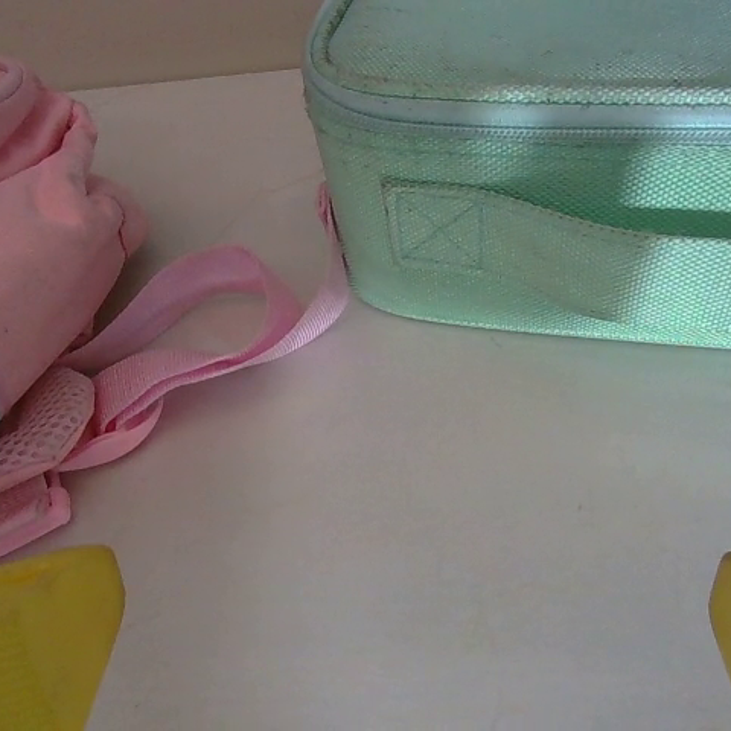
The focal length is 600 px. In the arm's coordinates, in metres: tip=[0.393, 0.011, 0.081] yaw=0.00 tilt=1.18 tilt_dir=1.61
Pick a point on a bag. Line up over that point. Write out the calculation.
Bag: at (664, 171)
Going straight down, the gripper lands at: (441, 685)
Error right in the picture ≈ 0.064 m
Error up in the picture ≈ 0.104 m
Picture right, in the arm's axes = (cos(yaw), sin(yaw)) = (cos(0.00), sin(0.00)) = (1.000, 0.000)
Picture up, in the arm's axes = (-sin(yaw), cos(yaw)) = (0.000, 1.000)
Move = error right · picture right + error up · picture up = 0.064 · (1.000, 0.000) + 0.104 · (0.000, 1.000) = (0.064, 0.104) m
Goal = tip + move = (0.393, 0.011) + (0.064, 0.104) = (0.457, 0.115) m
Length of the move = √(0.064² + 0.104²) = 0.122 m
Lined up before the move (within 0.02 m)? 0.122 ≥ 0.02, so no
